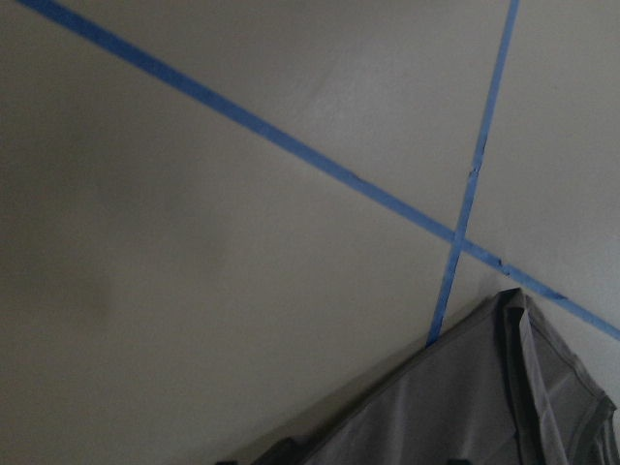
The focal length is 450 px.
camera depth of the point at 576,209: 43cm
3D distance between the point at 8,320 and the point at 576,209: 46cm
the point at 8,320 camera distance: 20cm
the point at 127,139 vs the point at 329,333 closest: The point at 127,139
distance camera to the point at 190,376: 24cm
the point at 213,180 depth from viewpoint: 25cm
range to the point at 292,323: 27cm
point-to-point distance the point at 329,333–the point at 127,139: 16cm
